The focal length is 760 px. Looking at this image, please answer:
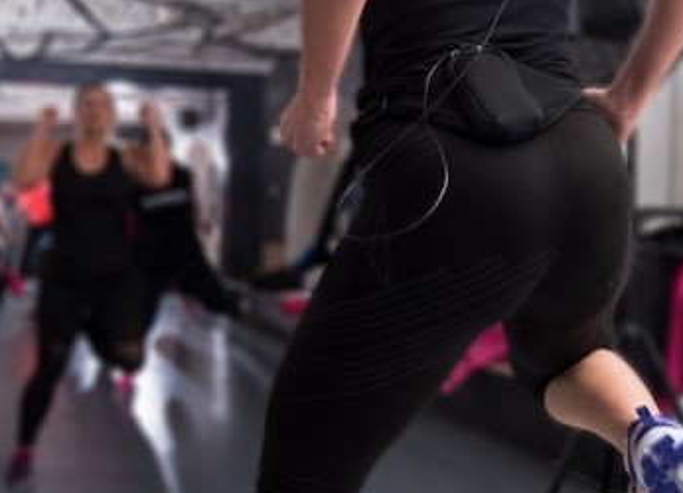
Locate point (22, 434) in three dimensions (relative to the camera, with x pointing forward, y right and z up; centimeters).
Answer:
(276, -108, -63)

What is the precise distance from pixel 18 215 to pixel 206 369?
2.53m

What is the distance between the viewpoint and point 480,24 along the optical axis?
645 millimetres

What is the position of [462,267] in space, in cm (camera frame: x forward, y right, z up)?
(62, 10, -1)

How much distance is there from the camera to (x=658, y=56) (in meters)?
0.75

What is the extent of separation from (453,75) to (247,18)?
5.55 m

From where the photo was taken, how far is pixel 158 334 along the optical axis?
5631 mm

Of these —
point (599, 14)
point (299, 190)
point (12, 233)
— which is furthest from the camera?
point (299, 190)

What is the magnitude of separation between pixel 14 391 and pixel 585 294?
3902 mm

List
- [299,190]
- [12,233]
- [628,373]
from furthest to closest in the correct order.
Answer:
1. [299,190]
2. [12,233]
3. [628,373]

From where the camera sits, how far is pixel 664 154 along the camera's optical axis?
3.47 meters

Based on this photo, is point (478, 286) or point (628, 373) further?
point (628, 373)

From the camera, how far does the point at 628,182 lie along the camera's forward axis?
0.70 m

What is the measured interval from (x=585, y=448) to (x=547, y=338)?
1.18 feet

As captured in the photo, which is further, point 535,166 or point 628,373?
point 628,373

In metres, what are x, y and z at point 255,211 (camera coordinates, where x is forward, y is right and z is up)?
(7.79, -0.86, 0.38)

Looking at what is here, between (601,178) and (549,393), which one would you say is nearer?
(601,178)

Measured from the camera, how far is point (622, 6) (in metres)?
2.89

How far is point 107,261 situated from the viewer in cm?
272

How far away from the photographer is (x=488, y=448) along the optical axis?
3.06 m

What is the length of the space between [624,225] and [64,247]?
2311 mm

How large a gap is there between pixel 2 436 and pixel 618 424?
312 centimetres

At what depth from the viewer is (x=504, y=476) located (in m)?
2.66
